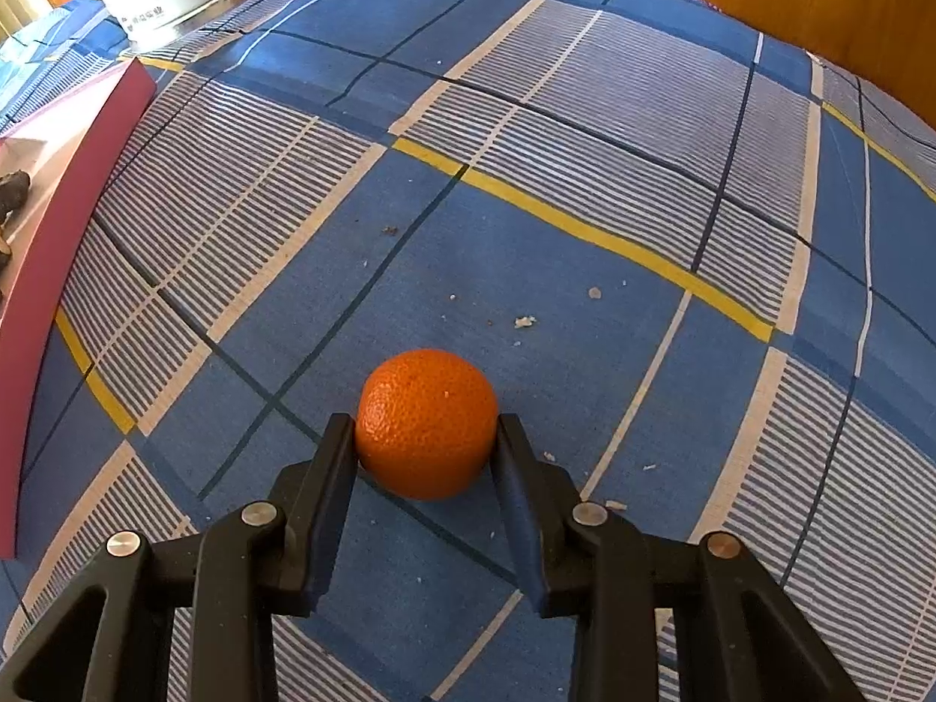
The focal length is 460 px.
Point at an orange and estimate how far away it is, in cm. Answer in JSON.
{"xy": [426, 410], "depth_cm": 10.4}
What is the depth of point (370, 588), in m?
0.113
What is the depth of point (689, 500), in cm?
11.0
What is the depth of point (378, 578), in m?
0.114
